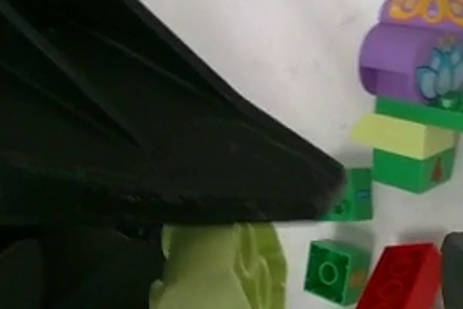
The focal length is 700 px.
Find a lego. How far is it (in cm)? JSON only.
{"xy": [225, 288], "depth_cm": 13.9}
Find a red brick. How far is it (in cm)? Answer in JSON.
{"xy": [398, 304], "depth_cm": 35.5}
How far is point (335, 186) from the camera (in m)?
0.13
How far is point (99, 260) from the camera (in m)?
0.18
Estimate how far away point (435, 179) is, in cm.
36.9
